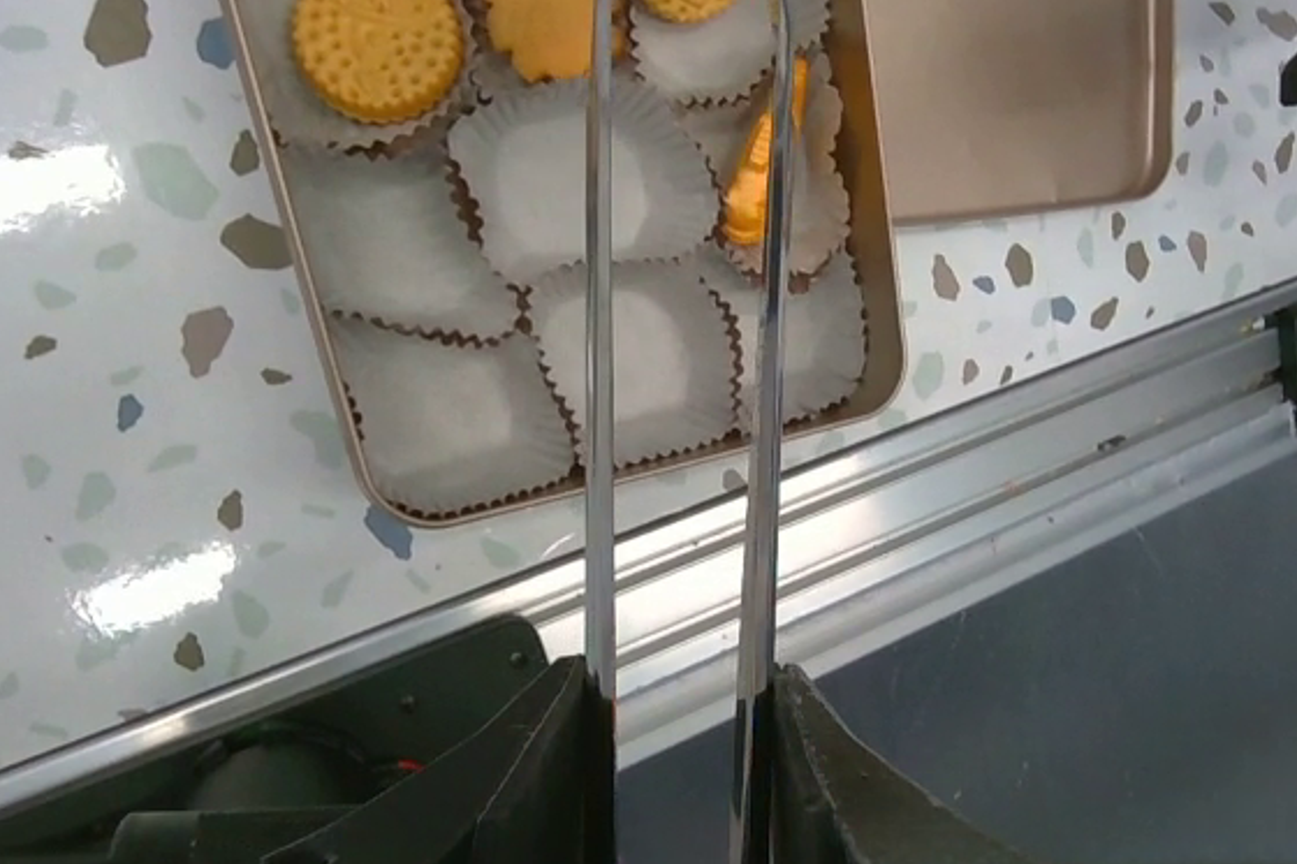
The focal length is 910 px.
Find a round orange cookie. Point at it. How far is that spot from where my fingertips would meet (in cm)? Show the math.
Where the fingertips would meet: pixel (678, 671), depth ≈ 14.8 cm
Round orange cookie: pixel (376, 28), depth ≈ 26.1 cm
Forward = object depth − fingertip depth = 26.1 − 14.8 = 11.3 cm
Right of the fingertips ≈ -9.5 cm
Down from the fingertips ≈ -16.8 cm
Distance = √(forward² + right² + down²) = √(11.3² + (-9.5)² + (-16.8)²) = 22.4 cm
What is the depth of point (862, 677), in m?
0.399
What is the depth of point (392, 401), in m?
0.300
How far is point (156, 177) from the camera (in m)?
0.264
